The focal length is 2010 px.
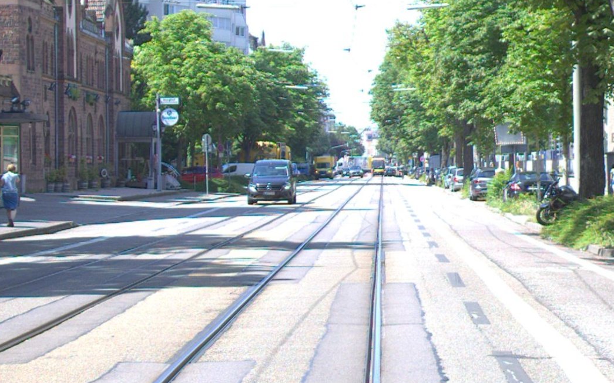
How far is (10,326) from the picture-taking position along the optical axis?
18.9 meters

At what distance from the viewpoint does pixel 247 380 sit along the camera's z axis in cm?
1392

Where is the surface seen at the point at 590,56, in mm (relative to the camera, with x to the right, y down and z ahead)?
(6424, -3057, 45357)

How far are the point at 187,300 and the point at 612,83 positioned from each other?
87.1 ft

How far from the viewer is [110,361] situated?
50.3 ft

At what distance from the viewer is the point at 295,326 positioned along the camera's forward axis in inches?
728

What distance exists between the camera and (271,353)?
51.8ft

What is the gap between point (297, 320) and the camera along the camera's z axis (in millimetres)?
19260

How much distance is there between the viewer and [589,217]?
42.3 metres

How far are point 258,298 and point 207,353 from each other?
21.5ft

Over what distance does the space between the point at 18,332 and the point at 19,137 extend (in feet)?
169

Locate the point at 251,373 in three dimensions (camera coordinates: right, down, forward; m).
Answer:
(-0.40, 1.30, 14.44)

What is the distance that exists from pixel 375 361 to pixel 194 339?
2.59 meters

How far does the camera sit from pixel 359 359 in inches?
609

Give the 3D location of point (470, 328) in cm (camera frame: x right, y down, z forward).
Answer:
(148, 123, 1810)

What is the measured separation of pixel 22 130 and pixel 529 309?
5002cm

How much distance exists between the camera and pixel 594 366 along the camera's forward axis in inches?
588
